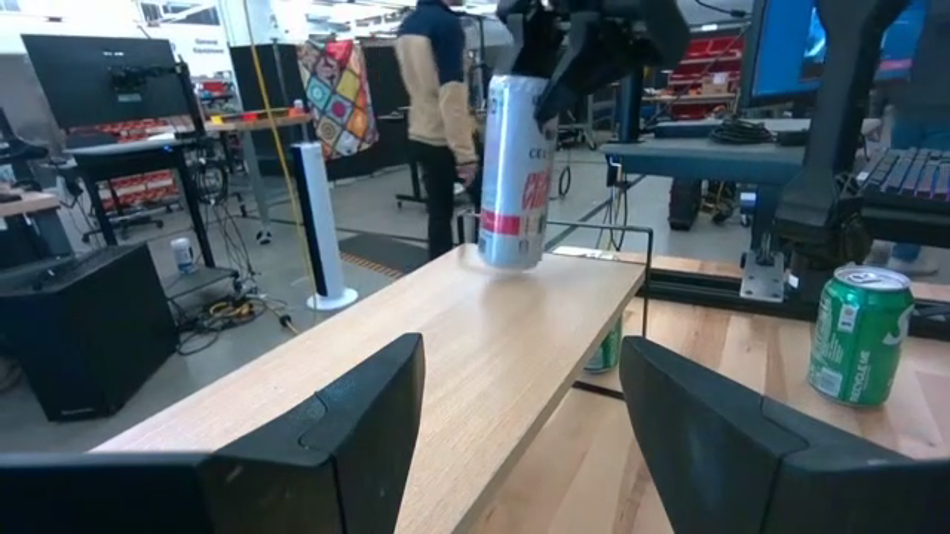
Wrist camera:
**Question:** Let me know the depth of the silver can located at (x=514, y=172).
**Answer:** 0.373 m.

